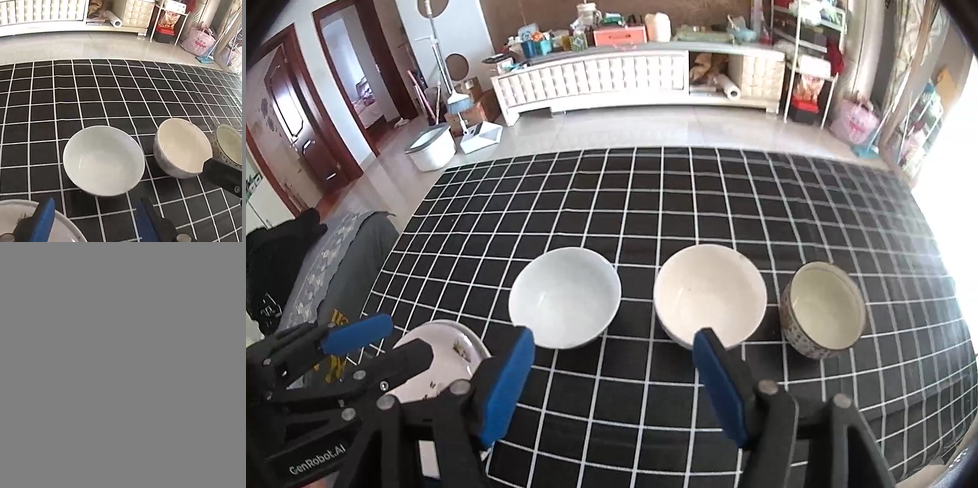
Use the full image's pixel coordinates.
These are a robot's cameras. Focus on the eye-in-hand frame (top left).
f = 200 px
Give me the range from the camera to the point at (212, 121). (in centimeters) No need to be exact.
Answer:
That's 48cm.
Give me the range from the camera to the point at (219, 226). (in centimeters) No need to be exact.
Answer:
That's 29cm.
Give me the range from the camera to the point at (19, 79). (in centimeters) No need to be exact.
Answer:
That's 41cm.
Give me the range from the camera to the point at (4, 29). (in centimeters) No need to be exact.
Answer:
That's 125cm.
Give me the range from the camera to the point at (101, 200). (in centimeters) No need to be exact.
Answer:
That's 28cm.
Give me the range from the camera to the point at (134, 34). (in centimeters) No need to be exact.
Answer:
That's 177cm.
